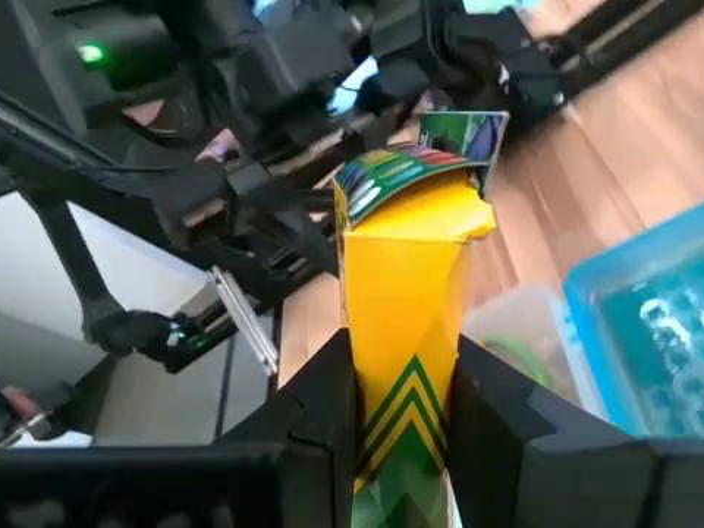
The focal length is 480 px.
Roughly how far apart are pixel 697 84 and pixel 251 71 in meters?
0.336

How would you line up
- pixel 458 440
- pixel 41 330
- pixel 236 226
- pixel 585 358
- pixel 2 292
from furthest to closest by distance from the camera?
1. pixel 41 330
2. pixel 2 292
3. pixel 585 358
4. pixel 236 226
5. pixel 458 440

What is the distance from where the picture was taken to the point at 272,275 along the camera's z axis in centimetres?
62.4

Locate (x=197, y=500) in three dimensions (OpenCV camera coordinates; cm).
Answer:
(-1.2, 1.8, 3.6)

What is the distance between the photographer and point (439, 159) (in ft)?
0.290

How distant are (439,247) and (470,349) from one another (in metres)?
0.025

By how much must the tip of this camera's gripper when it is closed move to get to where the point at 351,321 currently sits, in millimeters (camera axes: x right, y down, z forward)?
(-11, -9, -27)

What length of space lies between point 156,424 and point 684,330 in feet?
10.031

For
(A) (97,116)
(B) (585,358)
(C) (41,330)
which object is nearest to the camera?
(A) (97,116)

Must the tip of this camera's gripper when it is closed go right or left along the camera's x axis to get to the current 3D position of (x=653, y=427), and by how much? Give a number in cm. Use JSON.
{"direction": "right", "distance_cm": 16.6}

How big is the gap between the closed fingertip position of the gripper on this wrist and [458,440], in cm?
3.0

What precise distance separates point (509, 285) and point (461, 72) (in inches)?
7.66

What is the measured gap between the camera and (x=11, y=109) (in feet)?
8.713

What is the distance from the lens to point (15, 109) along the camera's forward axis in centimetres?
266.2

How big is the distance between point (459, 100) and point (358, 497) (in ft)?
1.384

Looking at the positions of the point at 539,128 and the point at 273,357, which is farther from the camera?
the point at 273,357

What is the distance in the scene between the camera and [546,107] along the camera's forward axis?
430mm

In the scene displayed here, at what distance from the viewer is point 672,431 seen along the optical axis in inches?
10.52

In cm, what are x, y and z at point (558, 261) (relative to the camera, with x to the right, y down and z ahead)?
(16.3, -0.2, 37.3)

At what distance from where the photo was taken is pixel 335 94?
261mm

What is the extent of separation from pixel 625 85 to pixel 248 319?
1.548 ft

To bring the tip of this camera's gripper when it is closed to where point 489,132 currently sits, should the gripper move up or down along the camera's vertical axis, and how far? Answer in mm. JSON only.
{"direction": "up", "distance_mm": 46}

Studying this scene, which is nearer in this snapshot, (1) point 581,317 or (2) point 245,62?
(2) point 245,62

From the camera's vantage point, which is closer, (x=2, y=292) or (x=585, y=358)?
(x=585, y=358)

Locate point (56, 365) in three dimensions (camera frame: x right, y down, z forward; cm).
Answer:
(-224.8, 77.5, 358.6)

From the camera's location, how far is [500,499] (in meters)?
0.066

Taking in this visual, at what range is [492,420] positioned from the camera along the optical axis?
6.7 cm
